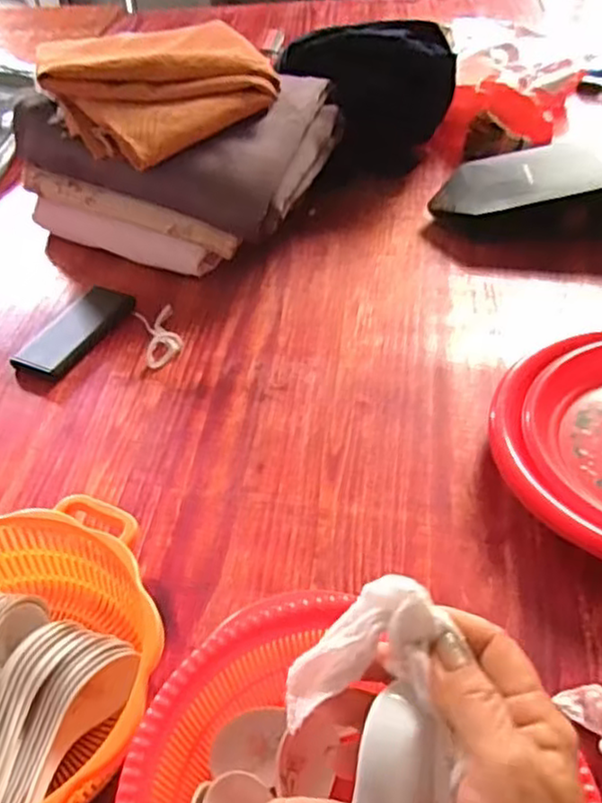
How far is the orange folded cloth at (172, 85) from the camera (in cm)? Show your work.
Opposite edges: (57, 111), (279, 82)
Real span ≈ 26.0 cm
Apparent span = sqrt((279 - 57)^2 + (111 - 82)^2) = 224 px
Focal length ≈ 700 px
Distance = focal length * real span / apparent span = 700 * 26.0 / 224 = 81.2 cm
